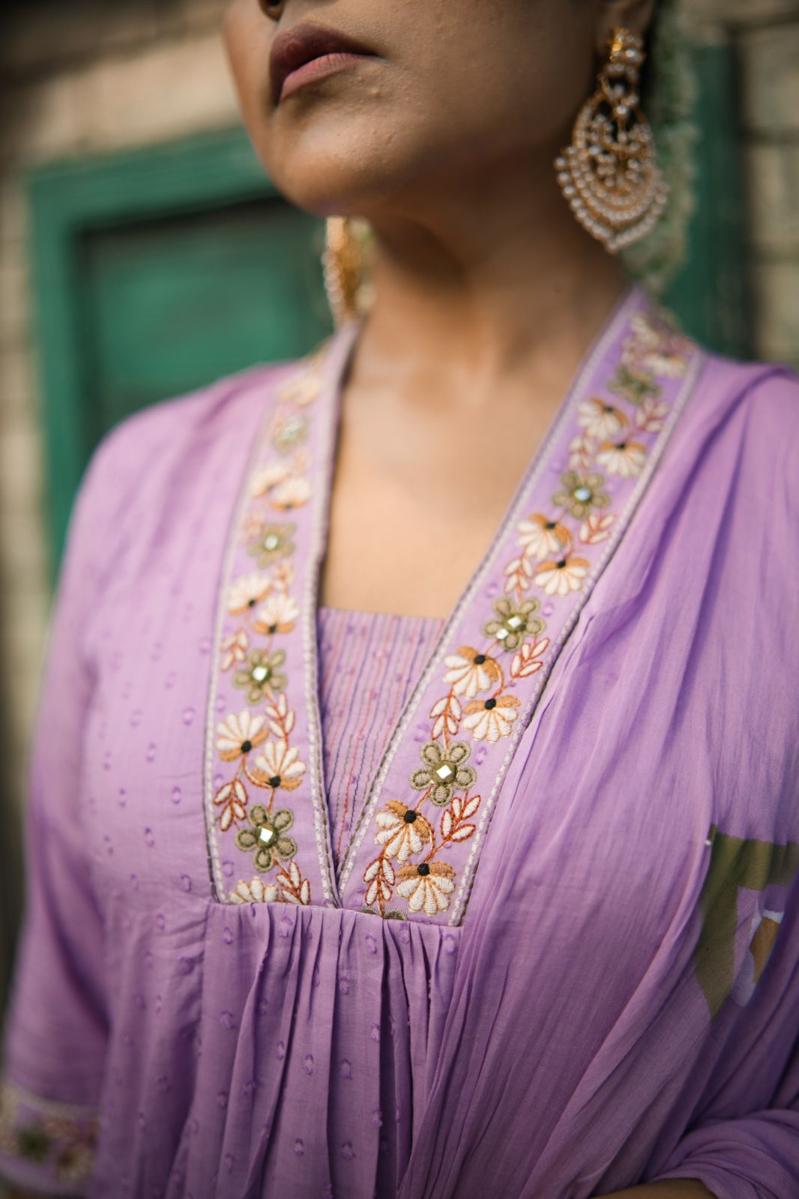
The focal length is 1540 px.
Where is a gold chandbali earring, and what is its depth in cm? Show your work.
Location: (615, 153)
Edge pixels: (611, 252), (618, 29)
Span in pixels = sqrt((618 - 611)^2 + (252 - 29)^2) = 223 px
Actual span ≈ 9.0 cm
Distance = focal length * actual span / span in pixels = 1540 * 9.0 / 223 = 62.2 cm
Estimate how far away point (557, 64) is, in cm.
58.1
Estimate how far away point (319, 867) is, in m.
0.55
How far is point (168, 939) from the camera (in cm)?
58.0
